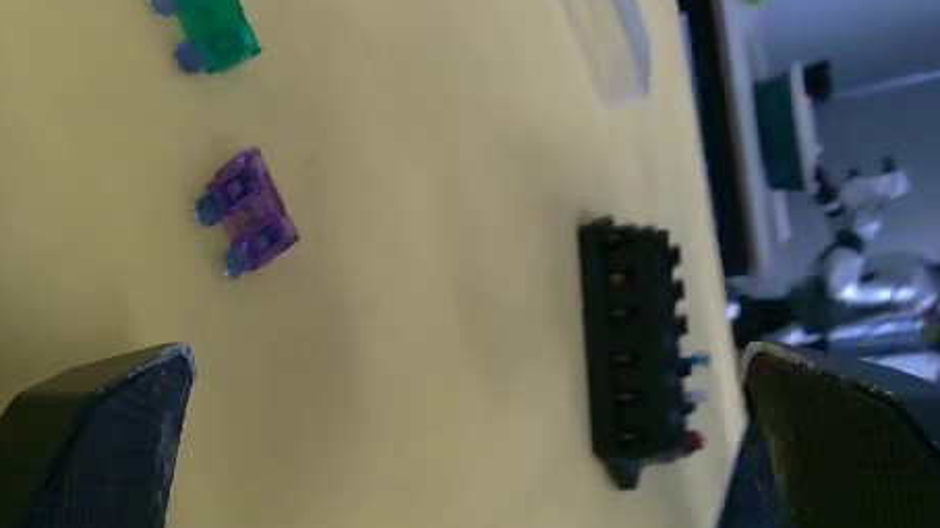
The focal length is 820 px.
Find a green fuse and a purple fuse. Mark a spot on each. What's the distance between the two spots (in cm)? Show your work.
Green fuse: pixel (208, 7), depth ≈ 13.6 cm
Purple fuse: pixel (247, 212), depth ≈ 14.0 cm
Offset in the image plane ≈ 3.4 cm
Depth offset = 14.0 − 13.6 = 0.4 cm
Distance = √(offset in the image plane² + depth offset²) = √(3.4² + 0.4²) = 3.4 cm
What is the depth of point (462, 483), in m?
0.203
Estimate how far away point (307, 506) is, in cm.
14.6
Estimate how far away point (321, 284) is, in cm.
16.1
